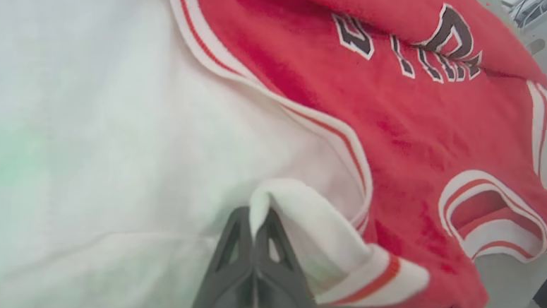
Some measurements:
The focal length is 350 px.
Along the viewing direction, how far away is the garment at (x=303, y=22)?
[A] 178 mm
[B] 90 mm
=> A
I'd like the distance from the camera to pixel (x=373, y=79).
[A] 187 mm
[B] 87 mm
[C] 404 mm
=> A
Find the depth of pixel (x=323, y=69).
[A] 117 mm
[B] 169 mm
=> B
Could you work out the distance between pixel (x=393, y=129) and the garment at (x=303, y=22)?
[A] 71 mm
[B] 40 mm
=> A
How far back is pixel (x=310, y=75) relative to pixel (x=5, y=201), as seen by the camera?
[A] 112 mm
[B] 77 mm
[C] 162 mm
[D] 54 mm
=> B
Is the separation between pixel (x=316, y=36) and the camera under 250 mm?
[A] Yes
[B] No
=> A
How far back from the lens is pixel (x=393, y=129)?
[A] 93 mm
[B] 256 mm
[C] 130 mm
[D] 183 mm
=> D
